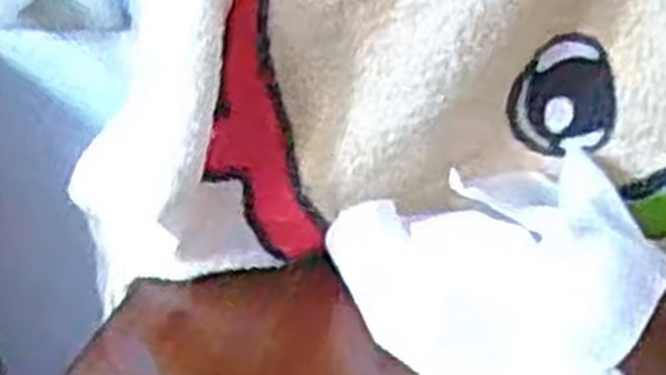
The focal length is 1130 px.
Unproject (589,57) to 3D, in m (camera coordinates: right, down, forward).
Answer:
(0.107, -0.054, 0.474)

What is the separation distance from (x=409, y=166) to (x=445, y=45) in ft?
0.186

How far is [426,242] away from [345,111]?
0.210 feet

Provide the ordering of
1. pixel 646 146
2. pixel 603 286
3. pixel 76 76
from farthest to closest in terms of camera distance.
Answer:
1. pixel 76 76
2. pixel 646 146
3. pixel 603 286

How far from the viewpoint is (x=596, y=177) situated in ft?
1.591

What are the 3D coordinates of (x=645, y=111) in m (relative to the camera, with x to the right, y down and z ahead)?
(0.130, -0.032, 0.479)

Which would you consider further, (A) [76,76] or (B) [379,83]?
(A) [76,76]

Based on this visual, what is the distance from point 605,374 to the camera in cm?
42.7

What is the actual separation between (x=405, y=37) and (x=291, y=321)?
0.135 metres

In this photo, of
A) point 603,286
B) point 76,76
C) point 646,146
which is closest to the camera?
point 603,286

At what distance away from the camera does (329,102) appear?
0.473 m

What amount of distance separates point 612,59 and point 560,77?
0.023 metres

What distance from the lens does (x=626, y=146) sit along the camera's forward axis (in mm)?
488

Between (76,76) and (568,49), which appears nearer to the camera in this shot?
(568,49)

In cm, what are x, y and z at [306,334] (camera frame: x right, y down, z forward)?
(-1.1, 6.3, 49.1)

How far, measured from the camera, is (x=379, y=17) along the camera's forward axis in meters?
0.453

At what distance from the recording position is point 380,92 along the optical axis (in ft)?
1.512

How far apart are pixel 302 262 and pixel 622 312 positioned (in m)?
0.139

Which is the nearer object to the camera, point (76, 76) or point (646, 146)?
point (646, 146)

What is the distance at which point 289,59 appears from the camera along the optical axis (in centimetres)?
46.2

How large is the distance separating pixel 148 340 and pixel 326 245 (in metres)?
0.099

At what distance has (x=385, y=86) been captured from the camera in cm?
46.0

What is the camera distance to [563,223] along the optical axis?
0.458 m
